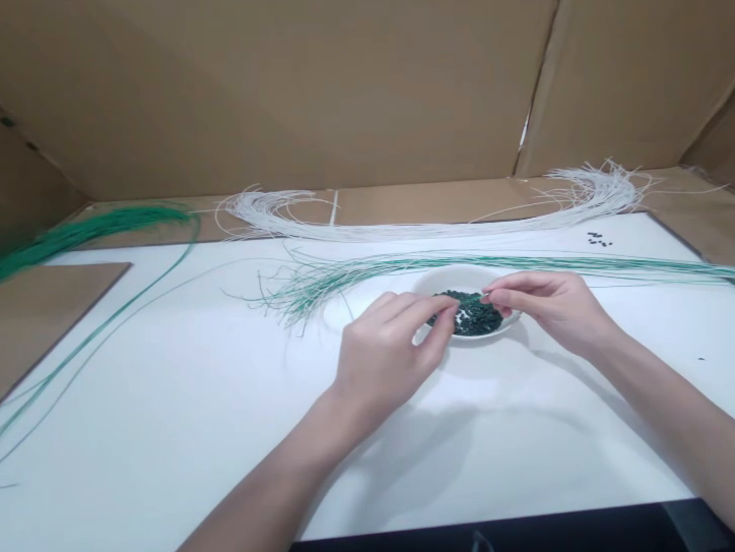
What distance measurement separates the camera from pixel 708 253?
360mm

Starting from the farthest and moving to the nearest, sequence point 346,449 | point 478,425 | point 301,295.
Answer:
point 301,295 → point 478,425 → point 346,449

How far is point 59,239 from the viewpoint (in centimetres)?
56.4

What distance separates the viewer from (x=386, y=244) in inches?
18.32

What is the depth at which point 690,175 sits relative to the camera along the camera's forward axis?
19.89 inches

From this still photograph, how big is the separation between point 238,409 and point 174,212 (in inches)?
17.72

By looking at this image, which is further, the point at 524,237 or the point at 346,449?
the point at 524,237

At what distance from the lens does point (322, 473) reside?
219 millimetres

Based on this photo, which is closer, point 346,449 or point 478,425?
point 346,449

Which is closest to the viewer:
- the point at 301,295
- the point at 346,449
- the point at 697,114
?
the point at 346,449

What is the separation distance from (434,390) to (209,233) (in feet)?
1.459

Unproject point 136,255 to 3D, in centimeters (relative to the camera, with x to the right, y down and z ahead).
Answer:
(-32.8, -4.3, 52.3)

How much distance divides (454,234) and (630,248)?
0.809 feet

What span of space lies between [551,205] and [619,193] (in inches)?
4.53

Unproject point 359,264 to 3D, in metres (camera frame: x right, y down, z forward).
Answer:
(-0.009, -0.022, 0.440)

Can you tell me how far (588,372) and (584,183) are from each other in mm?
452

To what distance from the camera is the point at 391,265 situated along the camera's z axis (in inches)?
16.93

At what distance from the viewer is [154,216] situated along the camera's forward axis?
584 millimetres

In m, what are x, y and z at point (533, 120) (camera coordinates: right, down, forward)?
(0.276, -0.347, 0.474)

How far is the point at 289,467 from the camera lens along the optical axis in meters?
0.217

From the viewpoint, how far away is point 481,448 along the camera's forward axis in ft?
0.854

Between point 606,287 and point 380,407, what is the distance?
321 millimetres

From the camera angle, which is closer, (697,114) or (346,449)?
(346,449)
